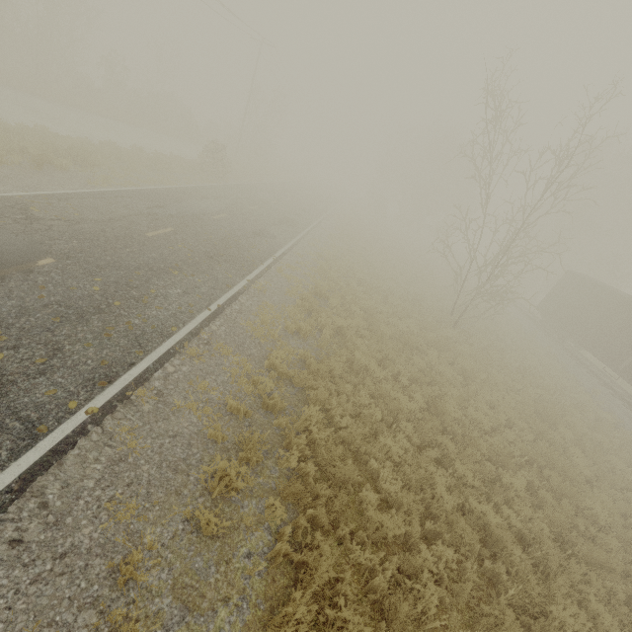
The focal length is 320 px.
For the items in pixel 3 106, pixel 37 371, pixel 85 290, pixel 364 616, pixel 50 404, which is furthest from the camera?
pixel 3 106

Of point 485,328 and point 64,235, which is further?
point 485,328

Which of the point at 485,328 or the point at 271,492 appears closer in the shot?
the point at 271,492

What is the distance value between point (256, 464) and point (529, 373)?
1509cm

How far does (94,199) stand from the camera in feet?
38.4

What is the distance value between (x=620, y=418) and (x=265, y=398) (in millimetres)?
18661

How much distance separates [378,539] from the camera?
213 inches

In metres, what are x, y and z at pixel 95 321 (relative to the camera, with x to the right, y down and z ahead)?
(-4.64, 0.11, 6.64)

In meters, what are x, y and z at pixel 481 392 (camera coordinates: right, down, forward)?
(6.29, 2.91, 12.02)

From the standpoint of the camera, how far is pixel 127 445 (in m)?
5.00

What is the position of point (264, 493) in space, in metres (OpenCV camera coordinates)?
(-0.88, 2.99, 5.34)

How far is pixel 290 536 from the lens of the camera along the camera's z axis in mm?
5023

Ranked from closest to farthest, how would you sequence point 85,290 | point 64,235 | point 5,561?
1. point 5,561
2. point 85,290
3. point 64,235

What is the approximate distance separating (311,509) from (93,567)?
3.11m

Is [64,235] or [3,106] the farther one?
[3,106]

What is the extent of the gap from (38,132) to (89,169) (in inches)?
178

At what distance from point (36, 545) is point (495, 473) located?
9149 millimetres

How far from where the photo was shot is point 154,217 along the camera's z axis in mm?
12484

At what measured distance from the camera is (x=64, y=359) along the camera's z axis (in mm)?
5602

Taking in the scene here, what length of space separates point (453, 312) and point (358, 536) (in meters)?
15.2

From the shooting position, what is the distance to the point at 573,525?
789 cm

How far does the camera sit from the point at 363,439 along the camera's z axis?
7.65m

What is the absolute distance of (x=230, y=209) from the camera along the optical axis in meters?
18.0
